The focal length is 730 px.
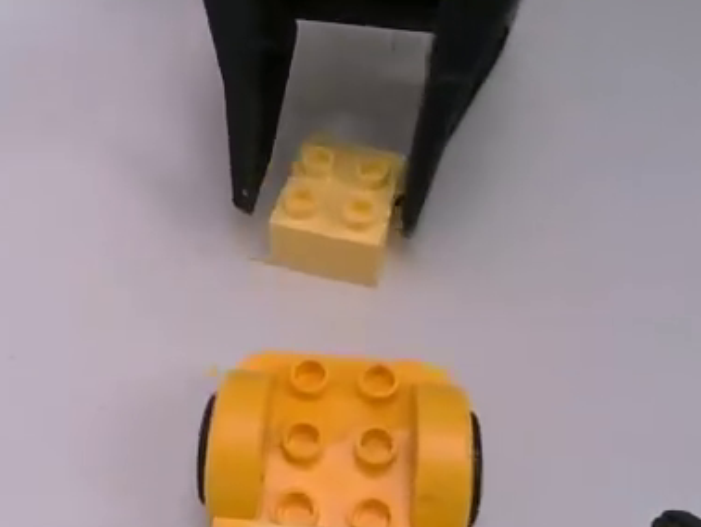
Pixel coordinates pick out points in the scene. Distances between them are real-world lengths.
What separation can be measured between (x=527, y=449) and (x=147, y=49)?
0.20 metres

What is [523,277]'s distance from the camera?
0.22 metres

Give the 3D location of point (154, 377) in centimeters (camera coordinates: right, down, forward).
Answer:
(-5.3, 3.1, 19.2)

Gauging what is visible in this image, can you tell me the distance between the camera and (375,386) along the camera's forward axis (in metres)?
0.17

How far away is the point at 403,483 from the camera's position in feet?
0.51

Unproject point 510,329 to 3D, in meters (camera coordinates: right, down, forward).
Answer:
(0.044, 0.019, 0.206)

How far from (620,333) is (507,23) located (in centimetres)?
9.0

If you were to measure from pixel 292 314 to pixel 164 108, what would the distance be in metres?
0.10

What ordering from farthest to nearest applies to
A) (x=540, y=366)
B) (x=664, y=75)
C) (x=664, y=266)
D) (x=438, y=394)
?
(x=664, y=75) > (x=664, y=266) > (x=540, y=366) > (x=438, y=394)

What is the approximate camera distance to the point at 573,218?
232mm

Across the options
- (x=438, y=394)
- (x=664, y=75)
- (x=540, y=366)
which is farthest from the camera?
(x=664, y=75)

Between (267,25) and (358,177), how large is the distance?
50 mm

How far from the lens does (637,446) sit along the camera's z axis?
18.6 cm

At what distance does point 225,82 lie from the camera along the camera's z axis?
0.664 ft

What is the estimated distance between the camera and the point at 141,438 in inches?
7.13

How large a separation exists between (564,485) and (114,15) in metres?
0.24

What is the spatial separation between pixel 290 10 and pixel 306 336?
108 mm

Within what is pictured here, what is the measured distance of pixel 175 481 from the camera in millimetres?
174

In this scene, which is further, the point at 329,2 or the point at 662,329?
the point at 329,2

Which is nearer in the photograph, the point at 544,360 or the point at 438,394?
the point at 438,394

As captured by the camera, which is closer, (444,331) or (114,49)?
(444,331)

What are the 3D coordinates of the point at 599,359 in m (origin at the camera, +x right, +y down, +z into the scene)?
(0.067, 0.026, 0.201)

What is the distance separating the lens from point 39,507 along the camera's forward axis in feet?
0.55
